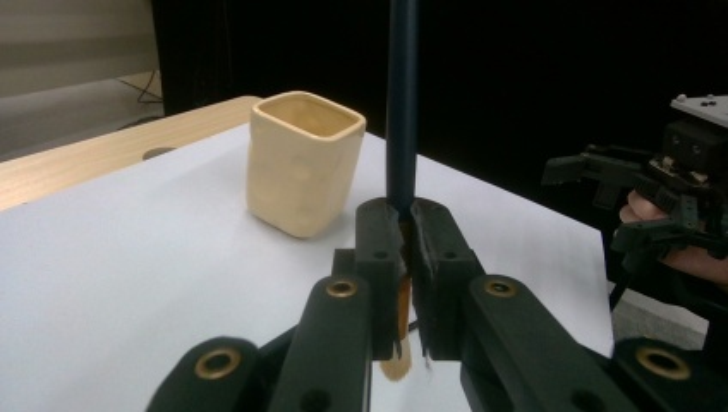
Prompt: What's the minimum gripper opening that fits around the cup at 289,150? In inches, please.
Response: 3.8 inches

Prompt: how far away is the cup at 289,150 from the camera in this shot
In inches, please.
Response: 11.8 inches

